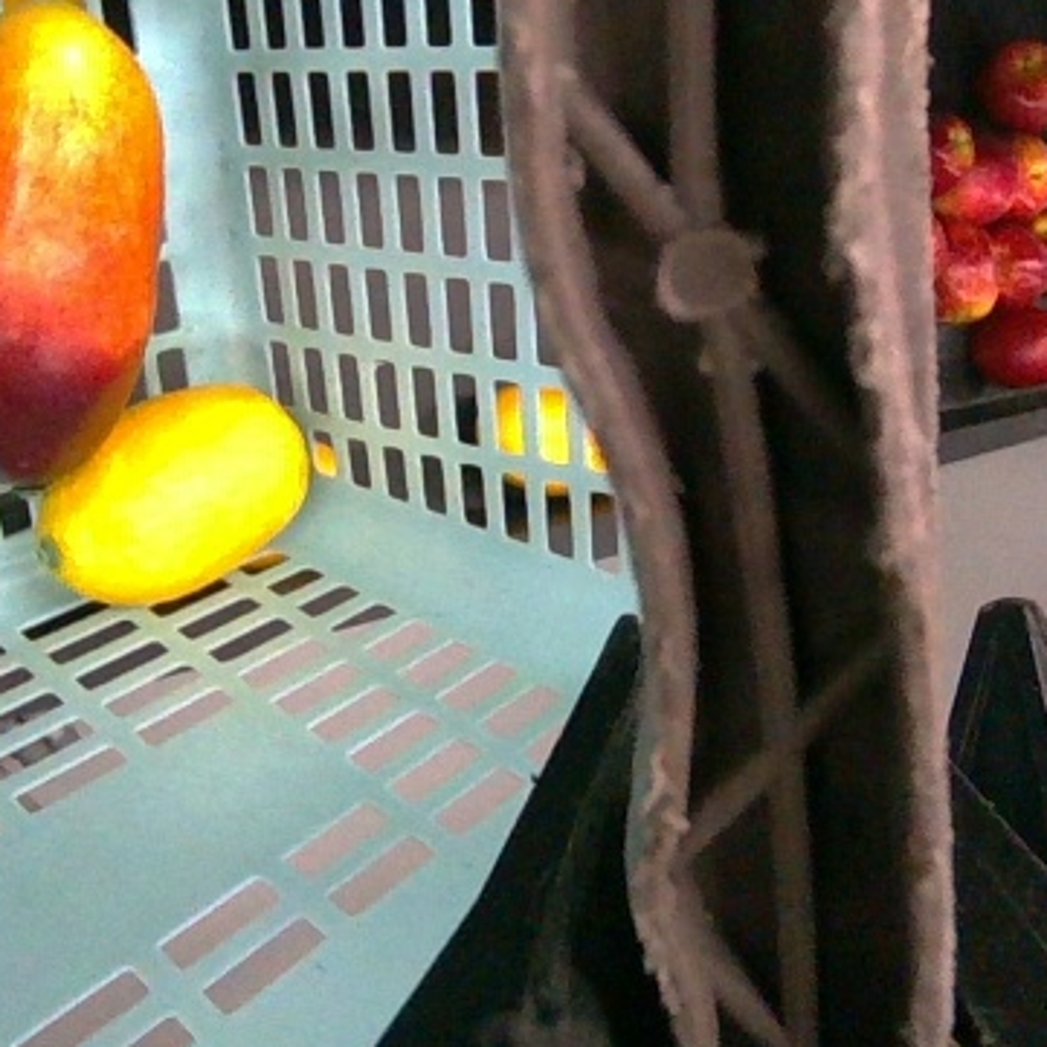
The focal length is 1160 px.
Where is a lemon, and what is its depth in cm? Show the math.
Pixel: (178, 497)
Endpoints: (82, 593), (275, 400)
Size in pixels = √((275 − 82)² + (593 − 400)²) = 273 px
Physical size ≈ 7.5 cm
Depth = focal length × physical size ÷ size in pixels = 1160 × 7.5 ÷ 273 = 31.9 cm
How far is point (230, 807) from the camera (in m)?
0.257
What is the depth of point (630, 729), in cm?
8.5
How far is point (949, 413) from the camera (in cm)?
101.0
